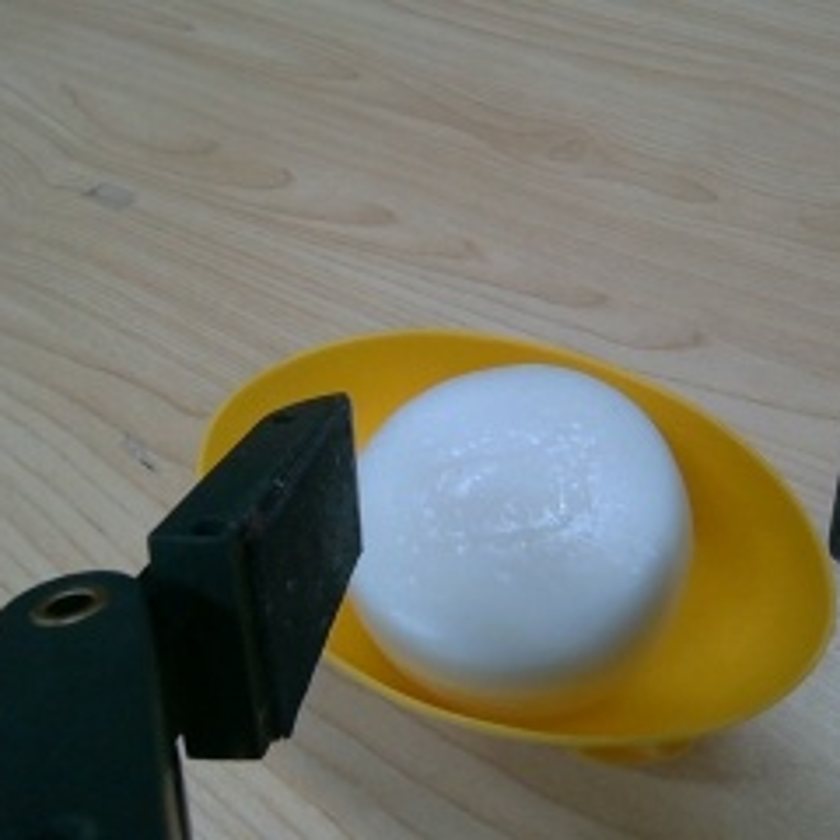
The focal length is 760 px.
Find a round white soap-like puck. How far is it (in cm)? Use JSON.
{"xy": [516, 582], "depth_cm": 12.8}
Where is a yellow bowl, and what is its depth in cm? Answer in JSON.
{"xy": [733, 656], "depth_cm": 13.6}
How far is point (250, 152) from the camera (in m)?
0.298
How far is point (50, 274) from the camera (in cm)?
27.1
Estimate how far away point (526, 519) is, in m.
0.134
